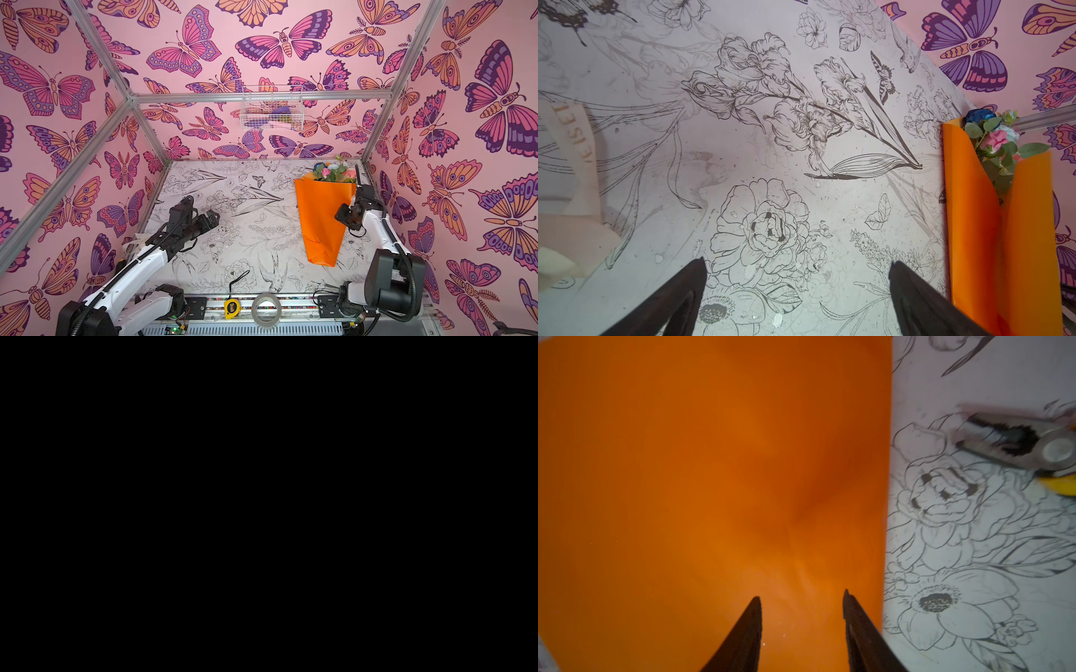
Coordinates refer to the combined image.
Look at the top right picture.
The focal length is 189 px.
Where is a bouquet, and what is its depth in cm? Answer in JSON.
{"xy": [974, 218], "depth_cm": 37.8}
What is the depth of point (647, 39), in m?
0.178
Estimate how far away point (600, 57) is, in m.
0.159
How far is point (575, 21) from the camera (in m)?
0.154
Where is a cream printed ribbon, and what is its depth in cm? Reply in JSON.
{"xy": [573, 137], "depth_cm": 14.3}
